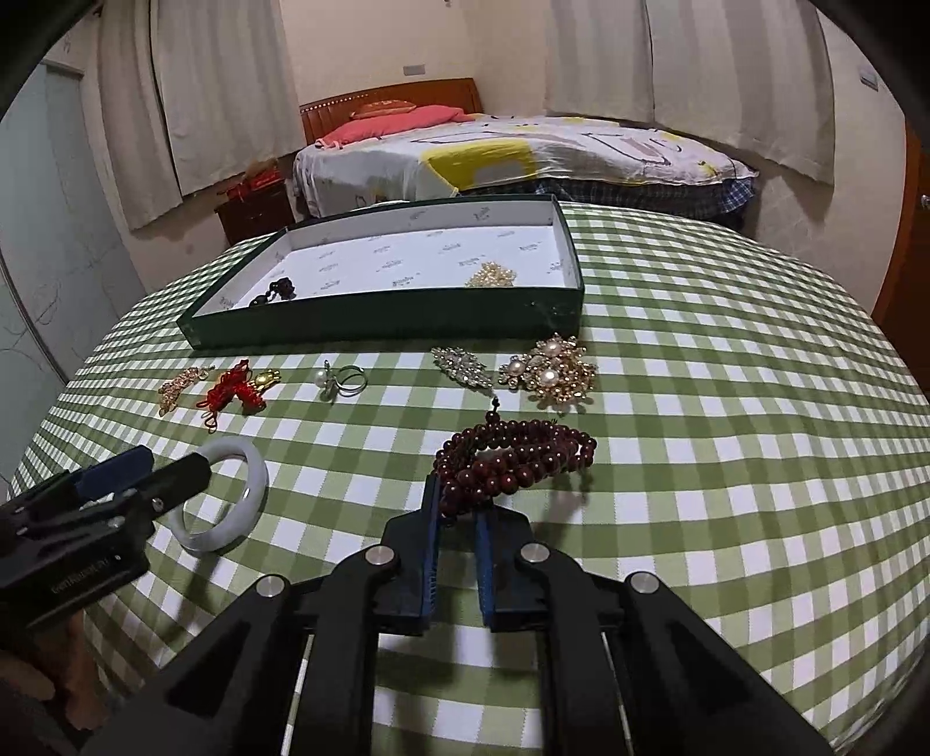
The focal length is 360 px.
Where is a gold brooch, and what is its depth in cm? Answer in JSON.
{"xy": [553, 374], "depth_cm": 16.9}
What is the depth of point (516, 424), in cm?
13.9
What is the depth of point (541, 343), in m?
0.187
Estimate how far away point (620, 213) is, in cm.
42.7
